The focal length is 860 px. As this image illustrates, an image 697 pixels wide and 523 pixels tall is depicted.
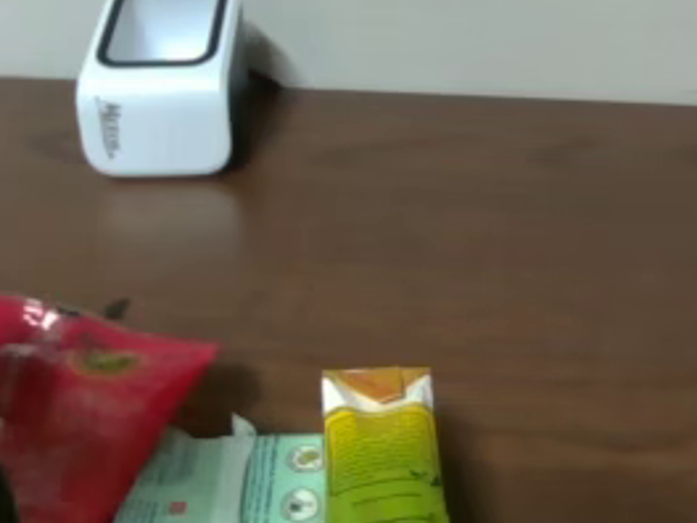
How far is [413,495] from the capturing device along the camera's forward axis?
0.779 ft

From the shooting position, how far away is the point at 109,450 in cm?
29.6

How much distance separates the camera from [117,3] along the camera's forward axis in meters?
0.545

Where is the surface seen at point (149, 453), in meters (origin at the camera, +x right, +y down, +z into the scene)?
(-0.067, 0.065, 0.304)

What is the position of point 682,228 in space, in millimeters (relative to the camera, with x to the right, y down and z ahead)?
(179, -18, 444)

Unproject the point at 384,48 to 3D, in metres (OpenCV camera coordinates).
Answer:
(0.026, -0.151, 0.603)

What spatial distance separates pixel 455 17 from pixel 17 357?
0.377 m

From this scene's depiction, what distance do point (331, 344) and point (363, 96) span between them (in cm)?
27.3

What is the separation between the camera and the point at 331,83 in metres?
0.627

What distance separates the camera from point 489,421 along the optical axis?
1.120 ft

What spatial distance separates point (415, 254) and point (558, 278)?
2.92 inches

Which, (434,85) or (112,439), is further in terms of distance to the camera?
(434,85)

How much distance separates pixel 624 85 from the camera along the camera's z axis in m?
0.578

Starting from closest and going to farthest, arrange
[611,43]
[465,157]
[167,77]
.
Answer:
[167,77] < [465,157] < [611,43]

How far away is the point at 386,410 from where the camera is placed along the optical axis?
0.876 ft

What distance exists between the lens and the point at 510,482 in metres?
0.315

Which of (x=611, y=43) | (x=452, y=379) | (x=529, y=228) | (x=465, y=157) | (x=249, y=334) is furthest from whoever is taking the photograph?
(x=611, y=43)

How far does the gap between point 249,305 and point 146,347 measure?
0.087 metres

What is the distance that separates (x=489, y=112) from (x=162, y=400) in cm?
34.8

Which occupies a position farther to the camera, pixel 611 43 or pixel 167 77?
pixel 611 43

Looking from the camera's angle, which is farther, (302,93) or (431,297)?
(302,93)

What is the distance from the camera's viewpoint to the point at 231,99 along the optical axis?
0.513 m

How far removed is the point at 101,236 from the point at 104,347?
6.15 inches
